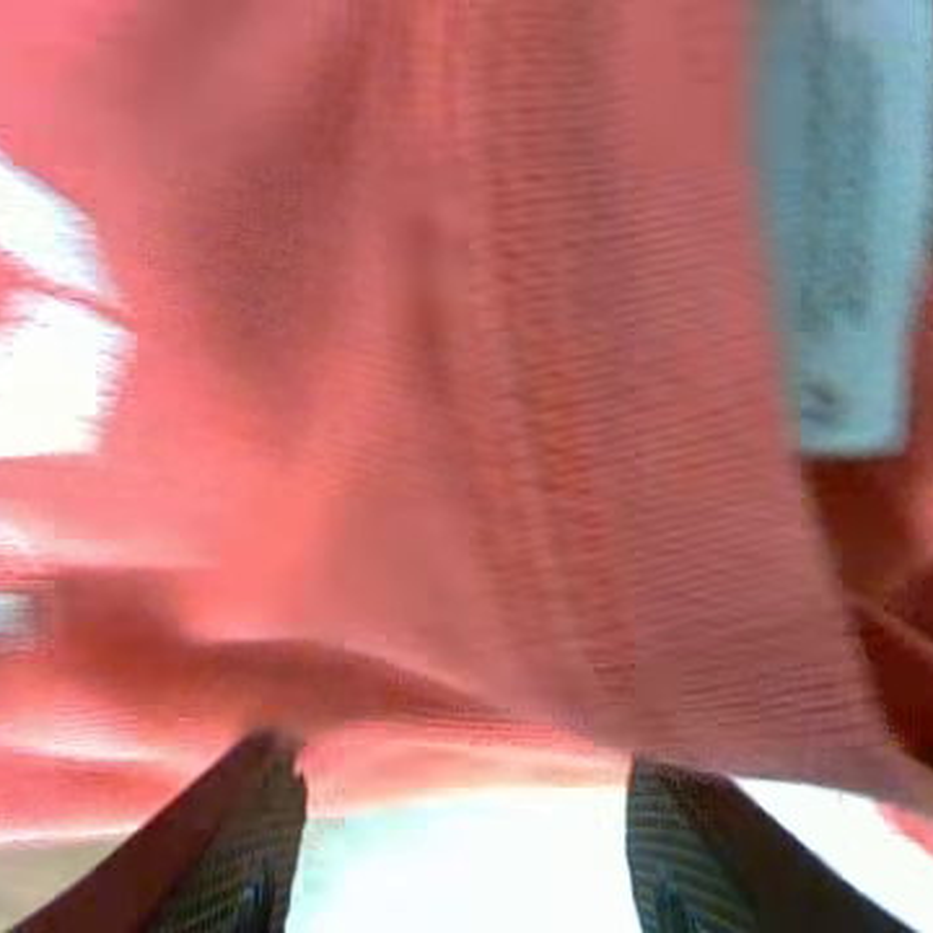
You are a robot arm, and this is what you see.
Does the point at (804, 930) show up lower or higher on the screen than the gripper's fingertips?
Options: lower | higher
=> lower
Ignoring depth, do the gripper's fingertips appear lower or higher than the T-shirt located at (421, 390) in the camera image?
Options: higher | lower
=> lower
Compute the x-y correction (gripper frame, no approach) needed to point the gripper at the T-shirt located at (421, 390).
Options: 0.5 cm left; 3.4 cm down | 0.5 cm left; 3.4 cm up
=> 0.5 cm left; 3.4 cm up
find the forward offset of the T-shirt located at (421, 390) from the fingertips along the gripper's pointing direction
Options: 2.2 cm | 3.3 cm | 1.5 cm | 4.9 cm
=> 3.3 cm
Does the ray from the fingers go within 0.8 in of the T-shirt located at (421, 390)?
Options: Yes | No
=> No
